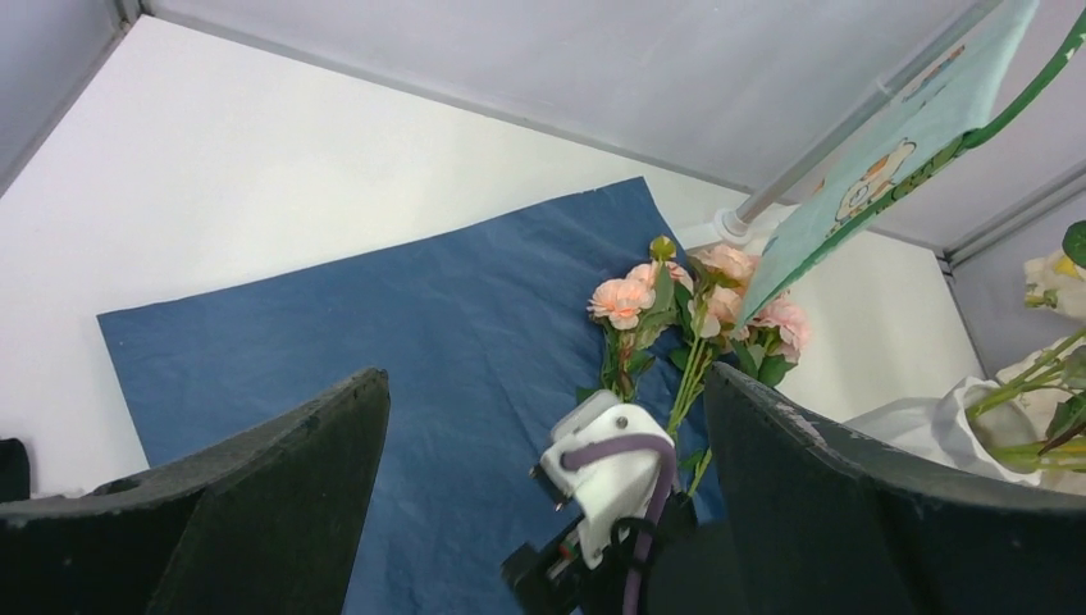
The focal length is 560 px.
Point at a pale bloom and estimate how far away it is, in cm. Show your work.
Position in the image: (624, 297)
Edge pixels: (597, 288), (639, 311)
Span in pixels = √((639 − 597)² + (311 − 288)²) = 48 px
Physical span ≈ 4.6 cm
Distance = focal length × physical span / span in pixels = 560 × 4.6 / 48 = 53.7 cm
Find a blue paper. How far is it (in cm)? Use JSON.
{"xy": [450, 308], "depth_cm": 53.0}
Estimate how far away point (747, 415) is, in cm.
11.4
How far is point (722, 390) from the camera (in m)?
0.131
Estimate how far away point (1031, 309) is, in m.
0.769
